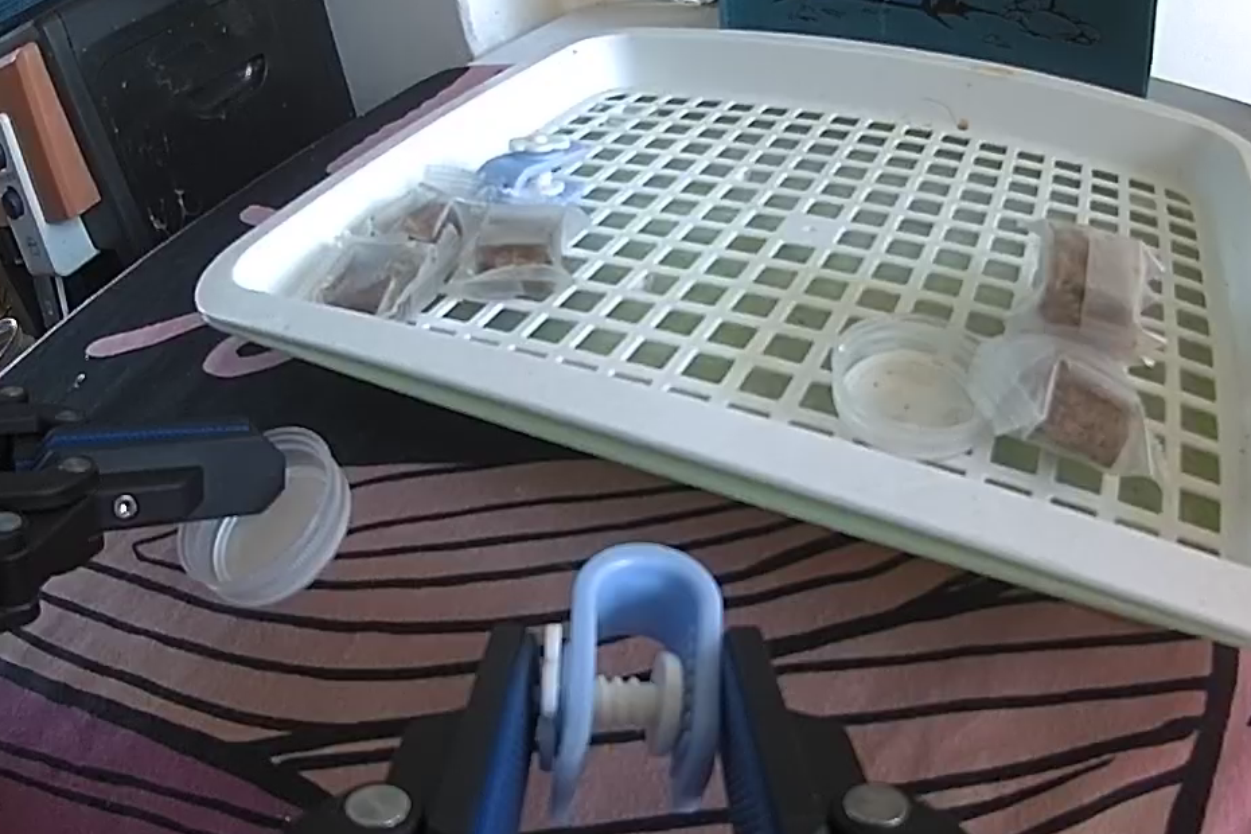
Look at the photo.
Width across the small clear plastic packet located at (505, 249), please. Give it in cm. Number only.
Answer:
3.2
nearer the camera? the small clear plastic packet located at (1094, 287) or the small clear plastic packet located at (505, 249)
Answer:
small clear plastic packet located at (1094, 287)
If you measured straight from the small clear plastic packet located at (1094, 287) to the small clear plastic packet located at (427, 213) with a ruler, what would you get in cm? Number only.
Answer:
19.4
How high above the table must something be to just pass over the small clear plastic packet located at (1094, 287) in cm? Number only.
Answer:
5.0
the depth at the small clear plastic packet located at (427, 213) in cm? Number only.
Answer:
25.1
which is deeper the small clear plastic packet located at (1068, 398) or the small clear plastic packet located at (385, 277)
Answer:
small clear plastic packet located at (385, 277)
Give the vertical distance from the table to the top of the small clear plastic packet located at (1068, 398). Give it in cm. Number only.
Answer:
3.7
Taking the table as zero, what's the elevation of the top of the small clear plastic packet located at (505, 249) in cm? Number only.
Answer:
3.2
